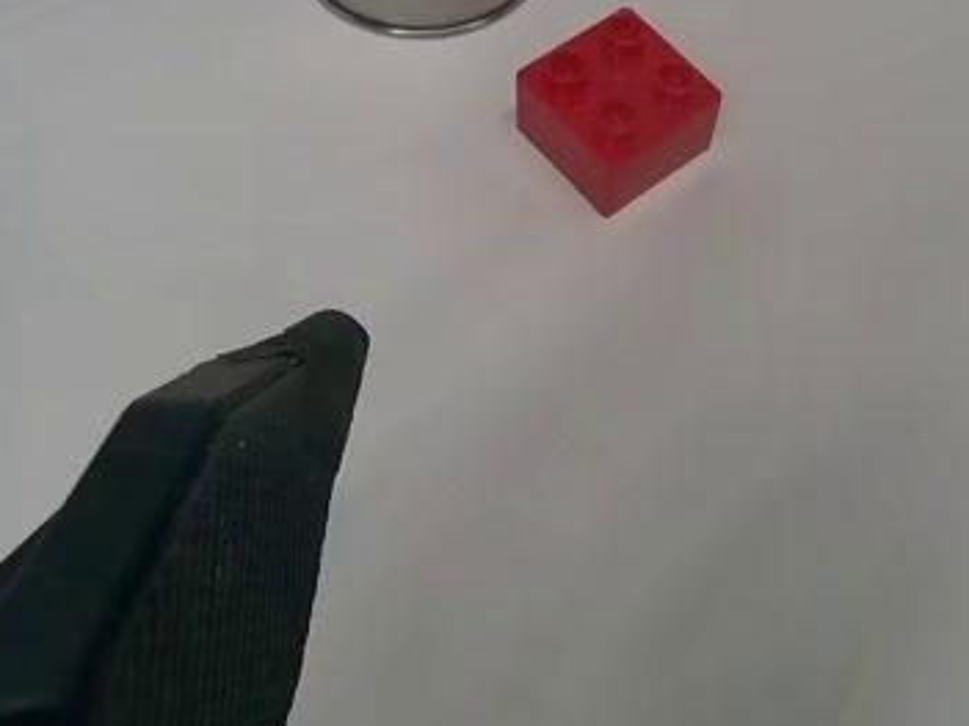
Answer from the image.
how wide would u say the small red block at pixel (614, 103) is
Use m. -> About 0.036 m across.
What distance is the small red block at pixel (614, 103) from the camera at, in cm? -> Around 22.6 cm.
